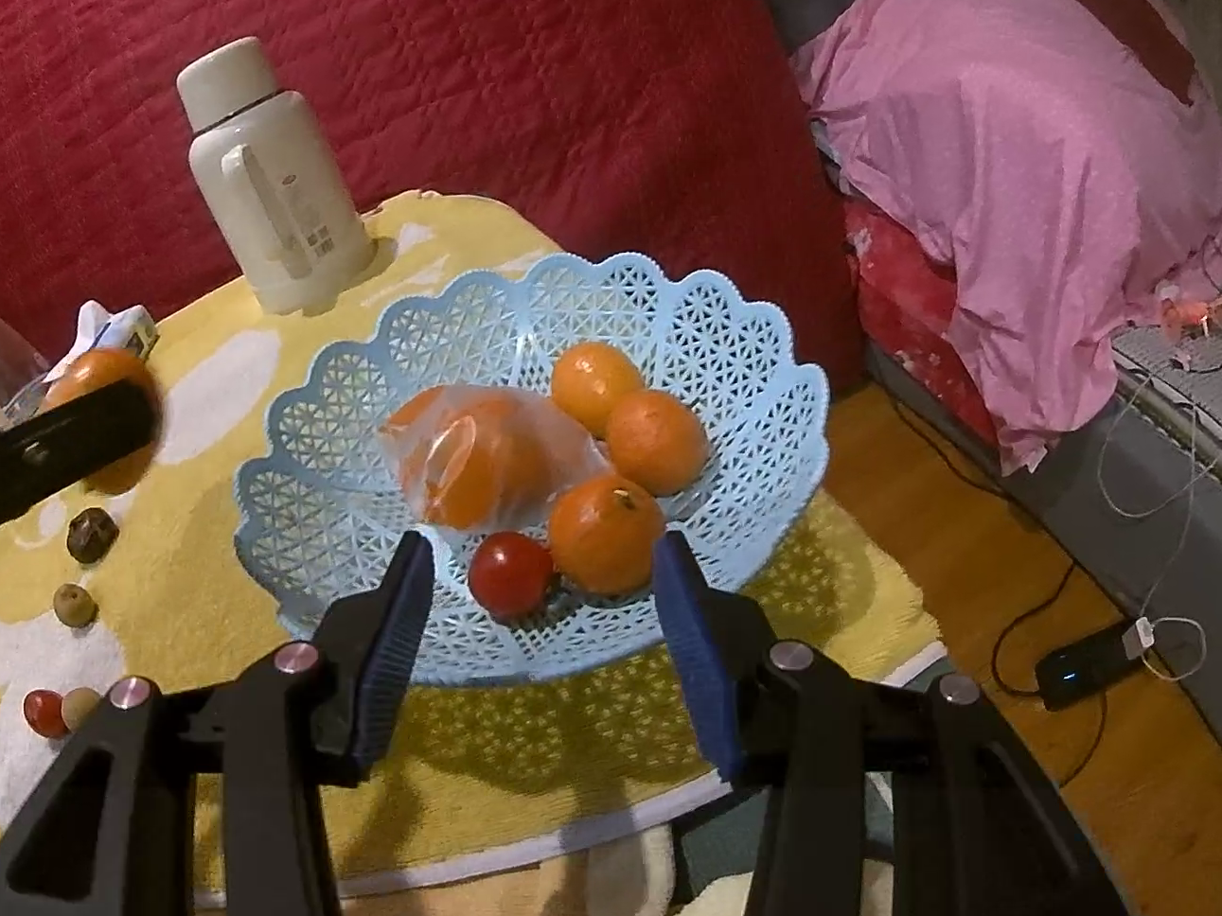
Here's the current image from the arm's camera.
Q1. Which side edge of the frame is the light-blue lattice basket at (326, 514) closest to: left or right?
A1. left

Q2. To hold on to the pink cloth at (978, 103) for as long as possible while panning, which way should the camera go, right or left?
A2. right

